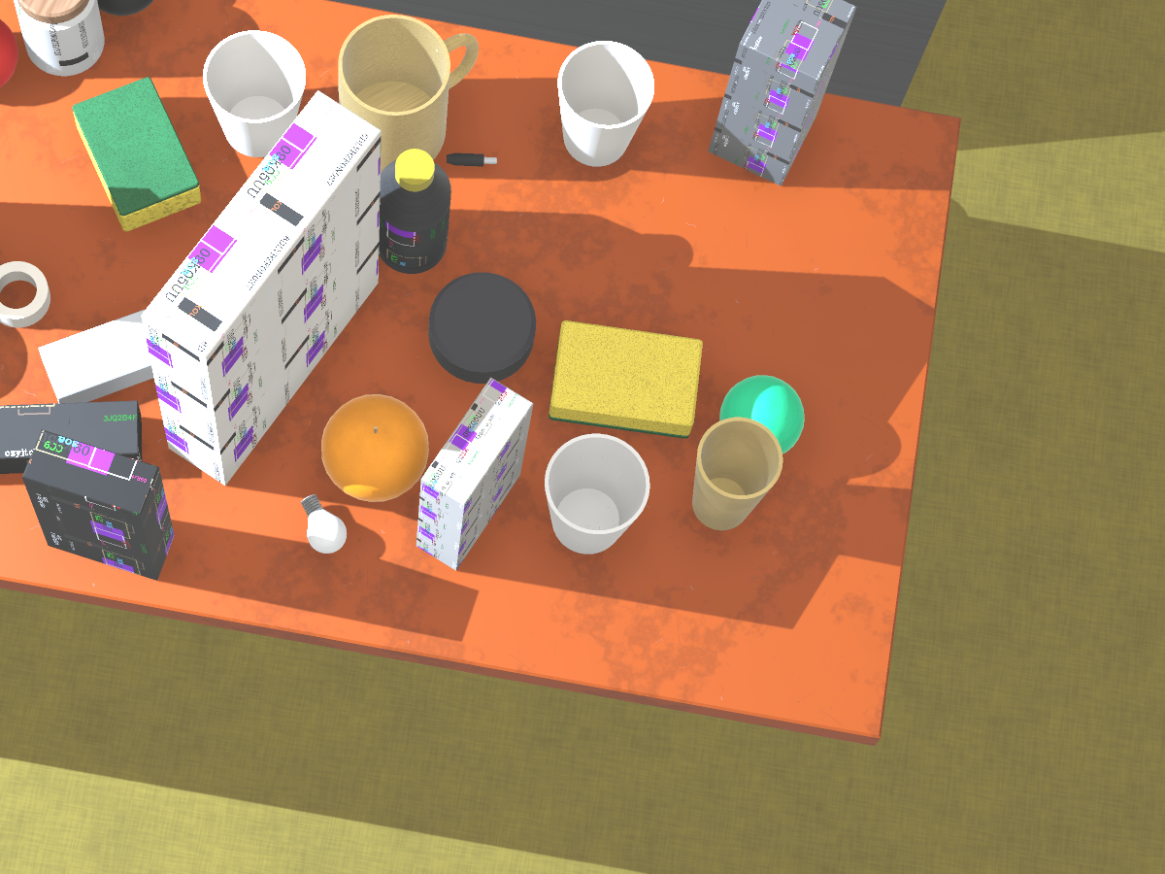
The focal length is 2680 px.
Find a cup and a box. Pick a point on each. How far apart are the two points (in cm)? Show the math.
Cup: at (603, 100), depth ≈ 221.1 cm
Box: at (98, 360), depth ≈ 208.9 cm
Difference across the image ≈ 45.1 cm
Depth difference = 221.1 − 208.9 = 12.2 cm
Total distance = √(difference across the image² + depth difference²) = √(45.1² + 12.2²) = 46.7 cm
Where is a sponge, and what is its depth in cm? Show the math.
Pixel: (625, 380)
Edge pixels: (555, 369), (697, 389)
Size in the image = √((697 − 555)² + (389 − 369)²) = 143 px
Actual size ≈ 11.4 cm
Depth = focal length × actual size / size in the image = 2680 × 11.4 / 143 = 213.7 cm
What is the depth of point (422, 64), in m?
2.172
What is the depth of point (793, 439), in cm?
209.9
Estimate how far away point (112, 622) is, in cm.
267.6
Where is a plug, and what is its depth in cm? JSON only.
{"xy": [469, 159], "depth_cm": 219.2}
